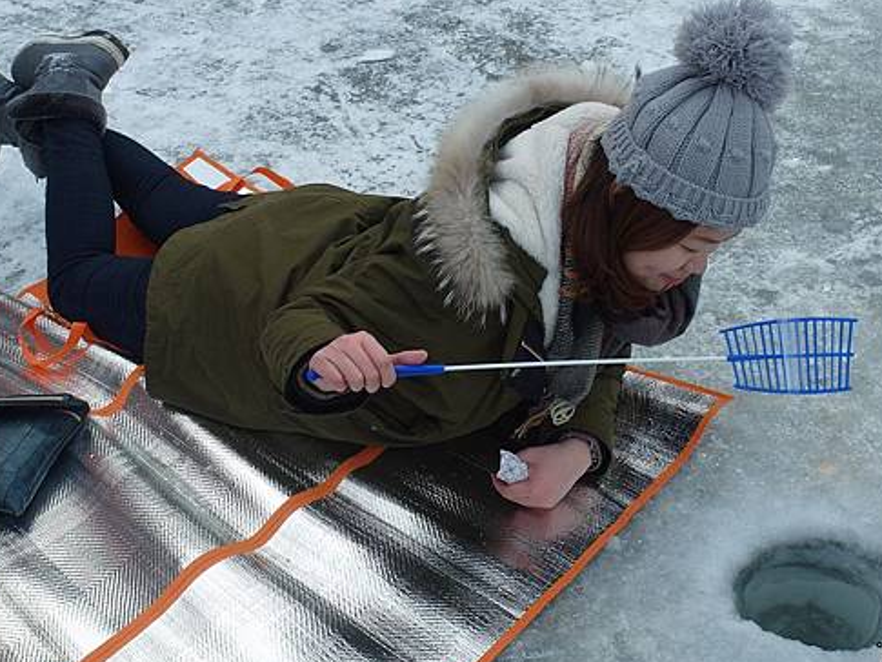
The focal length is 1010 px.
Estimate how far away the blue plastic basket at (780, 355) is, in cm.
155.2
